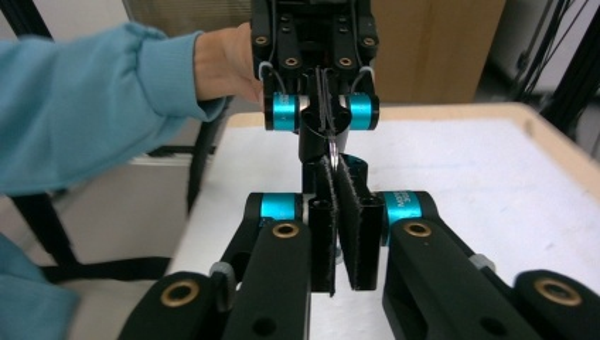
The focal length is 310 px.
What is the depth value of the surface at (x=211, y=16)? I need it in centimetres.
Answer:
Approximately 207.9 centimetres.
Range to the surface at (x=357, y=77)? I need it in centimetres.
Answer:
14.6 centimetres or so.
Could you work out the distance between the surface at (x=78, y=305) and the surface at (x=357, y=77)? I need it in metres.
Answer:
I'd say 0.444 metres.
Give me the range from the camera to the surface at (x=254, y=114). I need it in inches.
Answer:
The surface at (x=254, y=114) sits about 24.2 inches away.
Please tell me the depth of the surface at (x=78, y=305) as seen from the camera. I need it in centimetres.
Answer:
I'd estimate 38.5 centimetres.
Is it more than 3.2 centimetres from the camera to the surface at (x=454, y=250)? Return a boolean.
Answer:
True
